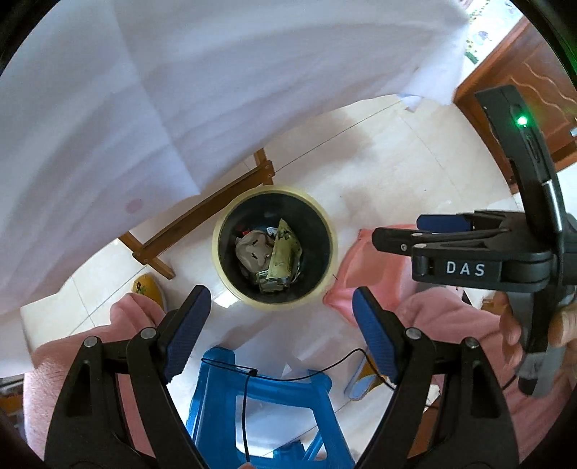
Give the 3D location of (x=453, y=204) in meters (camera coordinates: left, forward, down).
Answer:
(-0.773, 0.793, -0.107)

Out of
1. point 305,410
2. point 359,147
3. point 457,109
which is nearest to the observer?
point 305,410

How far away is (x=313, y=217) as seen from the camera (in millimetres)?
469

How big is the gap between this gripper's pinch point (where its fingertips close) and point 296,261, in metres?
0.362

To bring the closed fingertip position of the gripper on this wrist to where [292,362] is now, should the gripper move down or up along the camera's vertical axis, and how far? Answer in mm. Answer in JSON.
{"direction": "down", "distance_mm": 367}

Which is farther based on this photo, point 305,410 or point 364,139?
point 364,139

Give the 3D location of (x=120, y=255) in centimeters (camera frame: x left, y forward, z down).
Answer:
(54.7, 59.4, 9.3)

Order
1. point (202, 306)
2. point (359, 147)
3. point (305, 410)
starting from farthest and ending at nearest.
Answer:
point (359, 147)
point (305, 410)
point (202, 306)

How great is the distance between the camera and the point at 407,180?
0.775m

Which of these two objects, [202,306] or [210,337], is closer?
[202,306]

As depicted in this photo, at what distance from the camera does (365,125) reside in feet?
2.648

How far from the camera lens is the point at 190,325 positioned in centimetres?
8.6

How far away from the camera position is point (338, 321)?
2.044 feet

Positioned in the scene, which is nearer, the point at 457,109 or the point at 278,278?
the point at 278,278

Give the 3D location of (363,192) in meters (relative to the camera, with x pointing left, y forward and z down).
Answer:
(-0.277, 0.731, -0.123)

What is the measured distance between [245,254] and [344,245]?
0.334 metres

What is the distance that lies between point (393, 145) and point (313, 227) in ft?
2.030

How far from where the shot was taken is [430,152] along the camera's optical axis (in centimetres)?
84.0

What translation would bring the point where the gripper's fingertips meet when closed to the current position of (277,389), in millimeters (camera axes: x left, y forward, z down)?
(15, 305, 361)

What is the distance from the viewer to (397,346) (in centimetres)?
6.4

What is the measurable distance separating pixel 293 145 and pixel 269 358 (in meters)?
0.693

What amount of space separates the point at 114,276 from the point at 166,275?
0.799 feet

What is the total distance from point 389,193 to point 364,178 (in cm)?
11.3

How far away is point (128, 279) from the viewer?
58.5cm

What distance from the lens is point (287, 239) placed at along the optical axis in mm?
485

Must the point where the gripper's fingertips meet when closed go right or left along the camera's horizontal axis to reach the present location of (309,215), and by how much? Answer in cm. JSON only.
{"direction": "right", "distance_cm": 5.6}

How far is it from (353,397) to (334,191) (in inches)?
27.08
